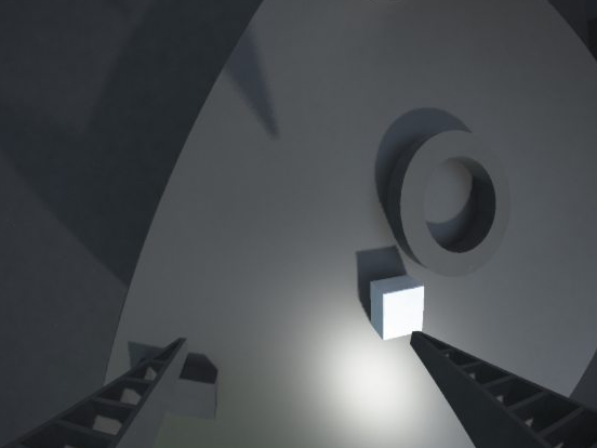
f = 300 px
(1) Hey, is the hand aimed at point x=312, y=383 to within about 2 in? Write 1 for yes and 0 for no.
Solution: 0
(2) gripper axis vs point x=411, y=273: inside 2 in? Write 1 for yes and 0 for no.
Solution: 0
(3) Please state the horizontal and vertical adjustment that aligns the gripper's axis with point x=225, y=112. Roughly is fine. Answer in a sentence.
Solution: Aligning the claw with point x=225, y=112 in the tool frame takes 2 in to the left and 5 in up.
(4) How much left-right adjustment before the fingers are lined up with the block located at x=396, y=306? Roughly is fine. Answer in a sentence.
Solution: I need to move sideways to line up with the block located at x=396, y=306, and the move is 3 in to the right.
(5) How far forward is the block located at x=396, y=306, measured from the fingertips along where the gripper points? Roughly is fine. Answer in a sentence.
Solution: In the pointing direction, the distance still to close between the jaws and the block located at x=396, y=306 is 3 in.
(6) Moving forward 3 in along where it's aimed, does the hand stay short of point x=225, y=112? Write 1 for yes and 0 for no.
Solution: 1
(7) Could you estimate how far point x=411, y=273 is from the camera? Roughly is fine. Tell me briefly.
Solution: The distance between the lens and point x=411, y=273 is 9 in.
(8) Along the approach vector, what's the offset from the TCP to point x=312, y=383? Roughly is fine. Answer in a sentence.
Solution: The remaining forward travel before the fingers are even with point x=312, y=383 is 4 in.
